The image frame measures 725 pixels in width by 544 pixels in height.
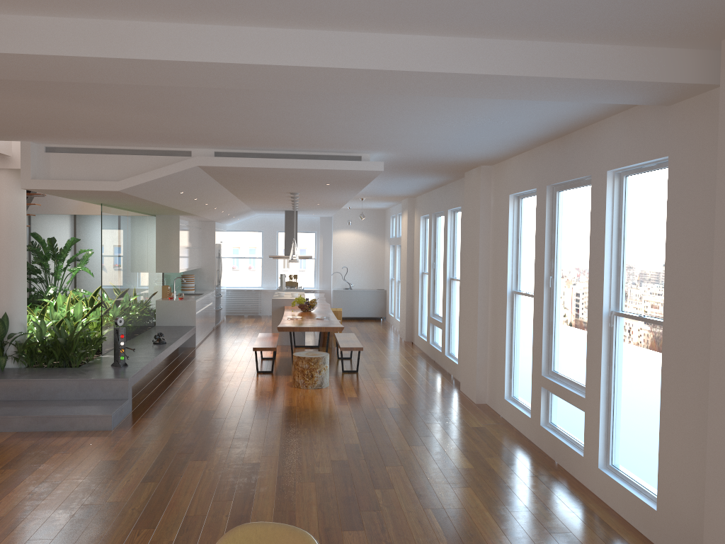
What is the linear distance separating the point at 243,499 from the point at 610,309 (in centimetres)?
291

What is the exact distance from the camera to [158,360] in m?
7.95

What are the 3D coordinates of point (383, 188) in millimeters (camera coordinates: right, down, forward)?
(333, -1327, 10016)

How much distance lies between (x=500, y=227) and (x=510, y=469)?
270 centimetres

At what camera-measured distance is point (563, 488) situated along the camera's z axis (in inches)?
184

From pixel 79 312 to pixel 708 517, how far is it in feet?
24.2

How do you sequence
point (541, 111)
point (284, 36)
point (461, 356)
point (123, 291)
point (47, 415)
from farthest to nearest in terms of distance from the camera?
1. point (123, 291)
2. point (461, 356)
3. point (47, 415)
4. point (541, 111)
5. point (284, 36)

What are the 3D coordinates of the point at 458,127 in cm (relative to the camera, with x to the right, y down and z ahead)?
(74, -112, 485)

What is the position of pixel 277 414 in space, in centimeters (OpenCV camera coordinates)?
(-89, 150, 659)

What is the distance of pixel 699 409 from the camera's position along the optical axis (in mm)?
3394

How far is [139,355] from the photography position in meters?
7.90

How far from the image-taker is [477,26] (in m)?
2.91

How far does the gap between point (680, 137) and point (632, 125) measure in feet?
1.81

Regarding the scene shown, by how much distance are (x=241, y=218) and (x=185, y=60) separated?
1191 cm

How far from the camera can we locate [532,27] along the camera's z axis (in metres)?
2.92

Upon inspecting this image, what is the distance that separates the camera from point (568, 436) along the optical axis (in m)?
5.15

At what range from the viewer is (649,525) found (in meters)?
3.86

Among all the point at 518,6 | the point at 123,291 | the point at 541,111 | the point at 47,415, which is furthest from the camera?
the point at 123,291

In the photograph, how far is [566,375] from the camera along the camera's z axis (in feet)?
17.2

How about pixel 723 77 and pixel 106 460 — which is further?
pixel 106 460

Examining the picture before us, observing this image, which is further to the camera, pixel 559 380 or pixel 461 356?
pixel 461 356

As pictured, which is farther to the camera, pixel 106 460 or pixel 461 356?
pixel 461 356

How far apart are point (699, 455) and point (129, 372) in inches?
217
